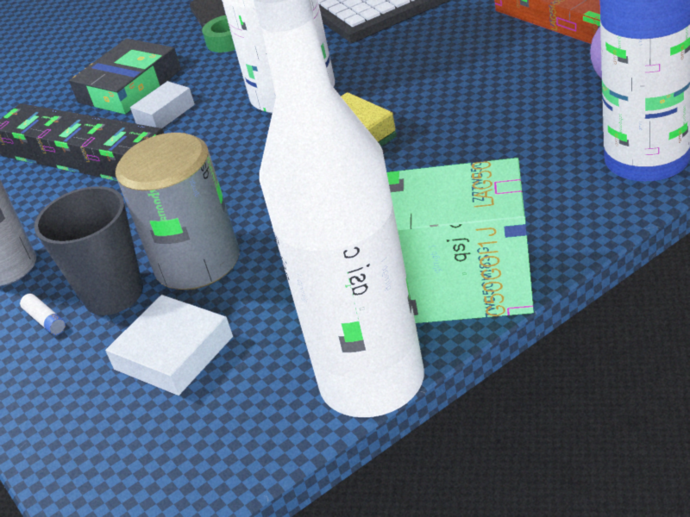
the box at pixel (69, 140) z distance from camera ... 1.013 meters
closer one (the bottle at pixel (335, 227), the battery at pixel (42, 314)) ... The bottle
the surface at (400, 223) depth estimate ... 0.732 meters
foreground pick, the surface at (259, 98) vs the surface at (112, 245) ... The surface at (112, 245)
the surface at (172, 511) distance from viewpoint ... 0.691 meters
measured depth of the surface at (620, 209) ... 0.843 meters
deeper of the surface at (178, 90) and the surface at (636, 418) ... The surface at (636, 418)
